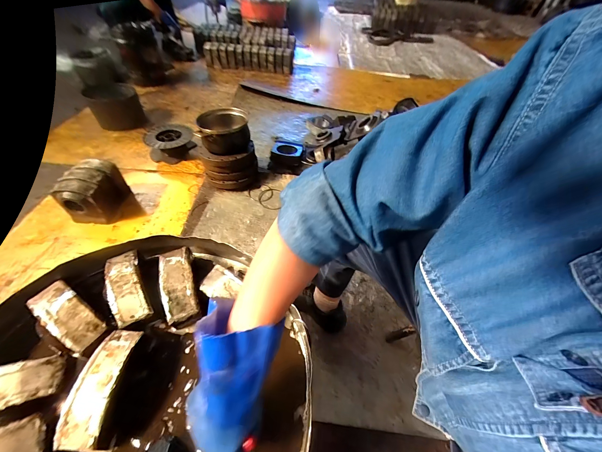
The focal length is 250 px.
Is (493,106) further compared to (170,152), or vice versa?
(170,152)

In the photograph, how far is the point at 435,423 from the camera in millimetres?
387

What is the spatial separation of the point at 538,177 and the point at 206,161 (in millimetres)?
1151

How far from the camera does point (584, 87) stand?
135mm

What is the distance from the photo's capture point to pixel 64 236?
1073 millimetres

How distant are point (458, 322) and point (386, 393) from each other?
25.99 inches

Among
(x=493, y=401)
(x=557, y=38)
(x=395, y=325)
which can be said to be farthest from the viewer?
(x=395, y=325)

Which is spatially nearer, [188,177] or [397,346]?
[397,346]

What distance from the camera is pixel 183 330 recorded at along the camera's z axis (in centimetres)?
50.1

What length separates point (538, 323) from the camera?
169 millimetres

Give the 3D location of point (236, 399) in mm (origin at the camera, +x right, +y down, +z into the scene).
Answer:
(-69, 187, 273)

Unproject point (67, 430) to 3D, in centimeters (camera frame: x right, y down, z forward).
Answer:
(-33.4, 29.3, 36.2)

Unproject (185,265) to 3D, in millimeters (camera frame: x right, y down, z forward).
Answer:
(-240, 82, 524)

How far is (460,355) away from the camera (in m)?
0.21

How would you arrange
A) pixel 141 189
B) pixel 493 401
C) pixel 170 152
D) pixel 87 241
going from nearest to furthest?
pixel 493 401 < pixel 87 241 < pixel 141 189 < pixel 170 152

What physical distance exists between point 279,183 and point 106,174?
2.540ft

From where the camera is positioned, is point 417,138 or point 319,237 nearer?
point 417,138

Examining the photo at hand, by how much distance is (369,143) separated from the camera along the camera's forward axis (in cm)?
24.8

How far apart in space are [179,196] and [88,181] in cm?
34.8

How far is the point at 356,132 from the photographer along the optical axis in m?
1.27

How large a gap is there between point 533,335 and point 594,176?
0.348 ft

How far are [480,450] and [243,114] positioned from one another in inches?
50.58

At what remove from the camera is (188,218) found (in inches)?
43.05
